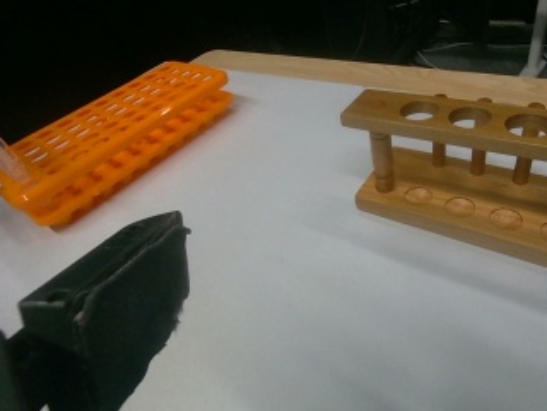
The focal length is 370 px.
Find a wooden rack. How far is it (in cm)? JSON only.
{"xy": [494, 206], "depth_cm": 24.7}
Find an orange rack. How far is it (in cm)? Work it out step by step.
Pixel: (86, 154)
Opposite edges: (9, 201), (227, 79)
Size in pixels = sqrt((227 - 9)^2 + (201 - 79)^2) = 250 px
Physical size: about 23.6 cm
Distance from the camera = focal length * physical size / size in pixels = 370 * 23.6 / 250 = 34.9 cm
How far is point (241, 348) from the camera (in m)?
0.225
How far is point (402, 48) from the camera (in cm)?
177.0
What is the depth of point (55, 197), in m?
0.337
